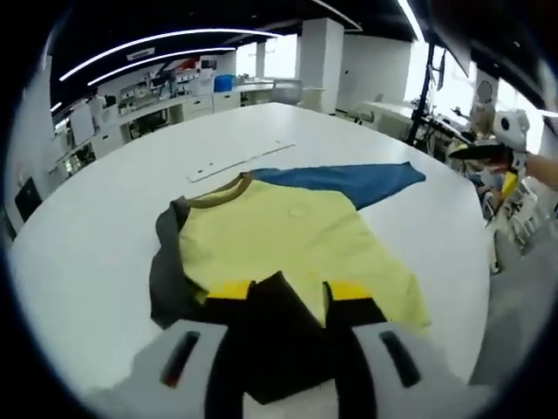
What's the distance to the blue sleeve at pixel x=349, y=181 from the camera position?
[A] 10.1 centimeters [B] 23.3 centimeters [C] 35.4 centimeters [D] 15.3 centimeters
[C]
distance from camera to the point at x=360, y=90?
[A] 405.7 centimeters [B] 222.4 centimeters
[A]
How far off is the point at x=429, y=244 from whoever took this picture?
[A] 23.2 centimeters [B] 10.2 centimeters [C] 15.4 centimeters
[A]
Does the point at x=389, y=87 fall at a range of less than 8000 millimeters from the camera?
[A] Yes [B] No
[A]
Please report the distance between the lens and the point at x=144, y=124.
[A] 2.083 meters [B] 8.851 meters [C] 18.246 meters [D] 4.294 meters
[A]
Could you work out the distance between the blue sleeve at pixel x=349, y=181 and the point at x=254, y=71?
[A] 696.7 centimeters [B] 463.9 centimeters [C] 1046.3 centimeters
[A]
